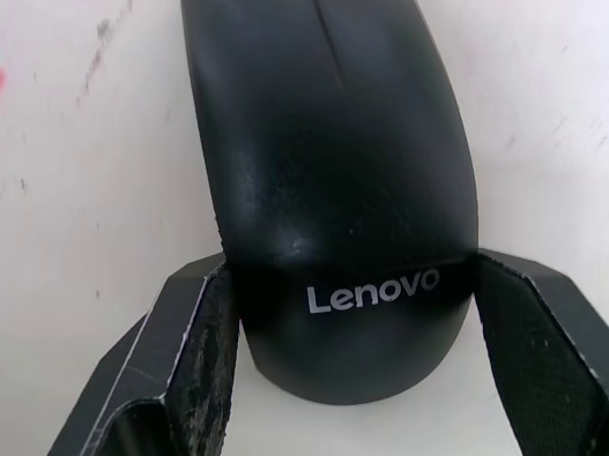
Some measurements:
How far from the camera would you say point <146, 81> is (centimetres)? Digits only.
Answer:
11.1
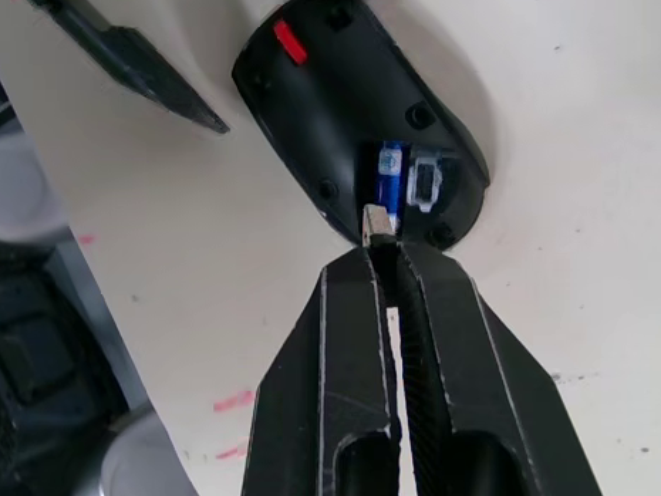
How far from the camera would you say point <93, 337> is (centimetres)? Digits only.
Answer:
42.4
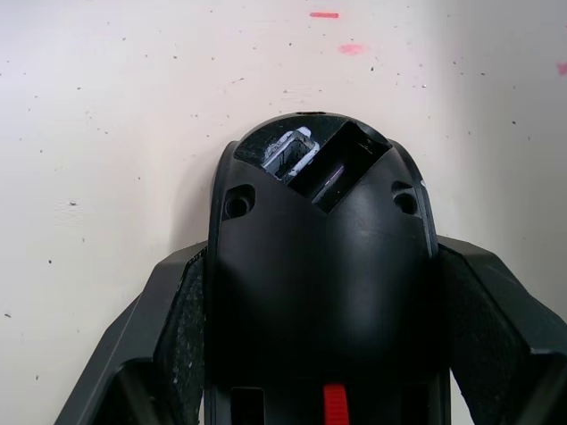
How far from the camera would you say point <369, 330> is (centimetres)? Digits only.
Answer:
7.6
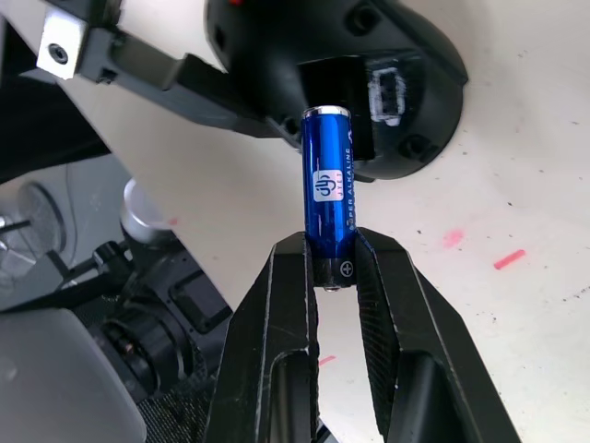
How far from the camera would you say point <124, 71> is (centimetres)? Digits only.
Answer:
10.9
